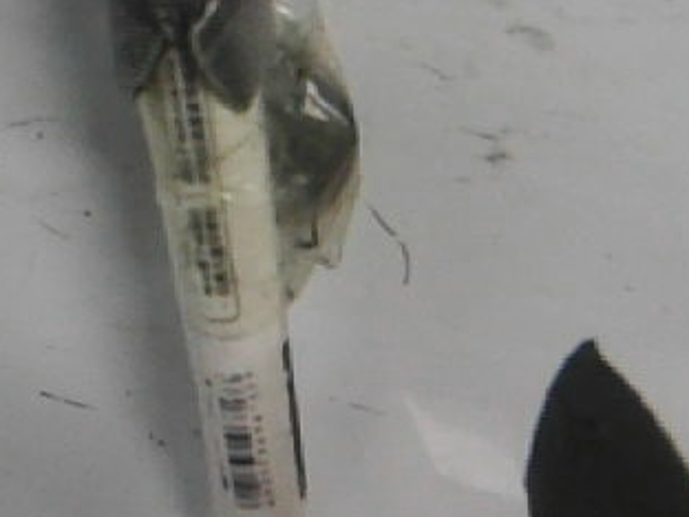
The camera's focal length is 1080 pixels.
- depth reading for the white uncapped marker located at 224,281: 14.4 cm
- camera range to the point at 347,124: 15.3 cm
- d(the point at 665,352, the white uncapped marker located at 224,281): 7.4 cm
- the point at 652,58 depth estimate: 15.8 cm
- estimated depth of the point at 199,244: 14.1 cm
